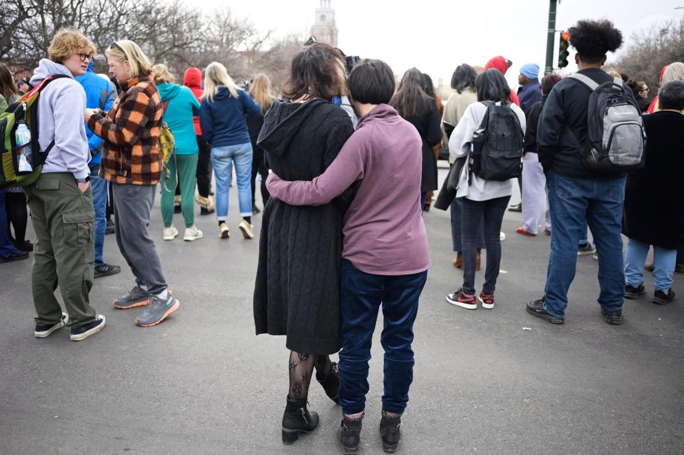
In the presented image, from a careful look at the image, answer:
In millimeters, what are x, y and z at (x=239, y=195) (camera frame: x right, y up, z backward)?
(-1308, 404, -7048)

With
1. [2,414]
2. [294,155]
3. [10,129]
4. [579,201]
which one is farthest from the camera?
[579,201]

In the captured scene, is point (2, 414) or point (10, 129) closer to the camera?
point (2, 414)

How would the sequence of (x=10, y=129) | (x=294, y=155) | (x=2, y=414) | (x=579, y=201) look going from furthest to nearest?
(x=579, y=201) → (x=10, y=129) → (x=2, y=414) → (x=294, y=155)

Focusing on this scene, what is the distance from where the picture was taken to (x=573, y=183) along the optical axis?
4.32 meters

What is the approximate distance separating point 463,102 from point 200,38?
85.3ft

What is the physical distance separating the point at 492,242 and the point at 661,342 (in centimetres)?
146

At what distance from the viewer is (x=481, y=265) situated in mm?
6259

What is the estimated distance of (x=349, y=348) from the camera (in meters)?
2.76

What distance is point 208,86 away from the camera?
682cm

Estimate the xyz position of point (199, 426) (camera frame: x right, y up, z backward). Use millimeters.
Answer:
(-771, -1080, -3019)

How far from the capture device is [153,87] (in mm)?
4342

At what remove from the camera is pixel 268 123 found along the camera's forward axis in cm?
263

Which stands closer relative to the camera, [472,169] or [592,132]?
[592,132]

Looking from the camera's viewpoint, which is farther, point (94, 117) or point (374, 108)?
point (94, 117)

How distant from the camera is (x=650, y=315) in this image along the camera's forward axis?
15.7 feet

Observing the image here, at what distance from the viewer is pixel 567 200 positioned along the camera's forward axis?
14.3 feet

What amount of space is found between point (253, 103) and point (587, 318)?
15.0 ft

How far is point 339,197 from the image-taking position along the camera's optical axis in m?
2.62

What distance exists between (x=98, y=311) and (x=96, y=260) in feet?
3.58

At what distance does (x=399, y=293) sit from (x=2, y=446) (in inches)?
85.0

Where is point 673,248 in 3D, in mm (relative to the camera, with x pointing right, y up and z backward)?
(2903, -181, -4908)

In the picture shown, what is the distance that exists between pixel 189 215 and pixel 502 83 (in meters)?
4.02
